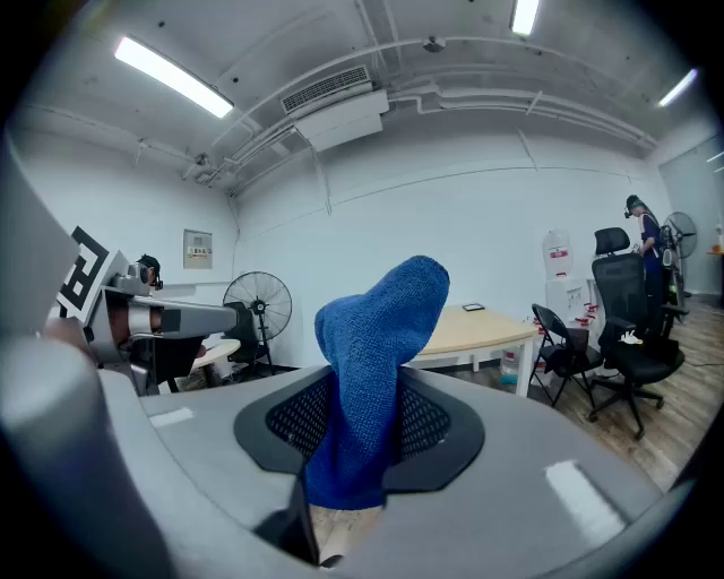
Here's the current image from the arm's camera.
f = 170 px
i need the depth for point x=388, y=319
Depth: 9.0 centimeters.
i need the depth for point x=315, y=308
Depth: 208.4 centimeters.
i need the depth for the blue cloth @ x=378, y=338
Depth: 8.5 centimeters.
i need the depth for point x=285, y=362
Depth: 227.1 centimeters.
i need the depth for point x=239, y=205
Depth: 258.0 centimeters.
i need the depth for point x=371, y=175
Depth: 183.9 centimeters.
